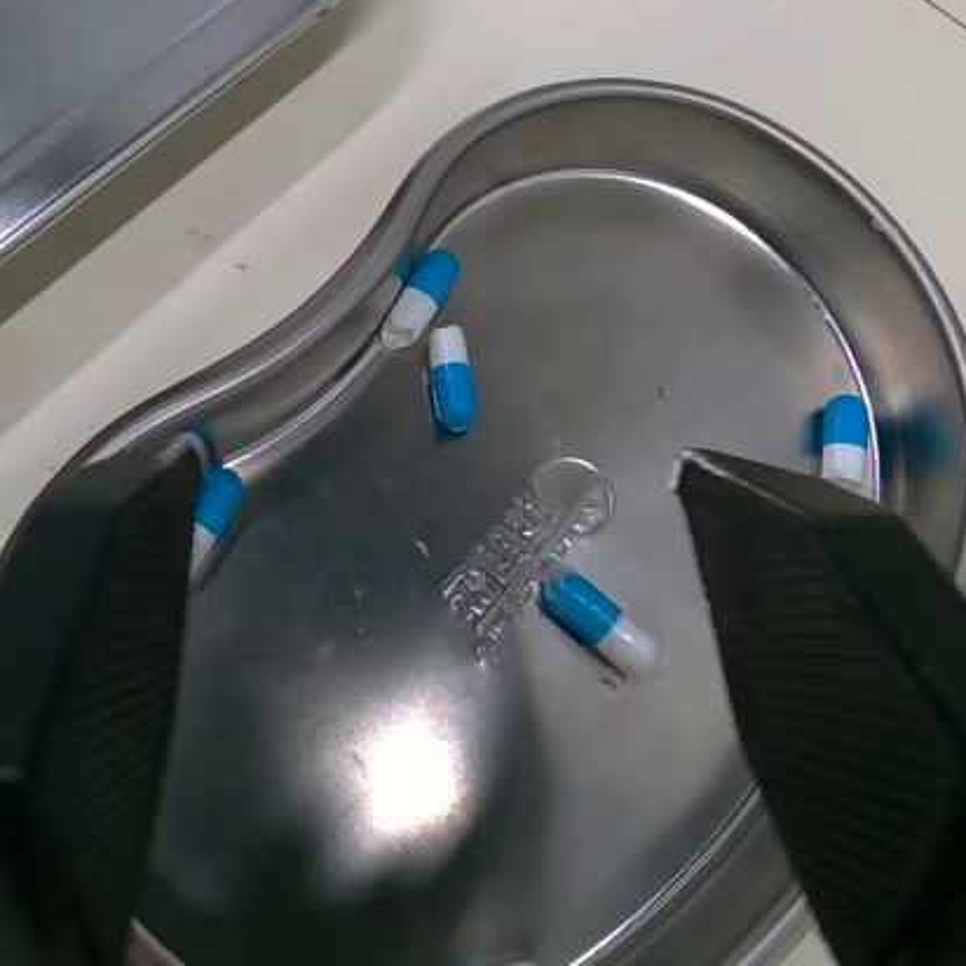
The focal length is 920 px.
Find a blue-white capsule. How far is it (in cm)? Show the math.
Pixel: (219, 502)
Endpoints: (201, 568), (229, 468)
Size in pixels = √((229 - 201)² + (568 - 468)²) = 104 px
True size ≈ 1.7 cm
Distance = focal length · true size / size in pixels = 920 · 1.7 / 104 = 15.0 cm
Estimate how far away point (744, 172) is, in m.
0.180
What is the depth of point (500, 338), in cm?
17.1
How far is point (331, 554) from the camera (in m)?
0.154
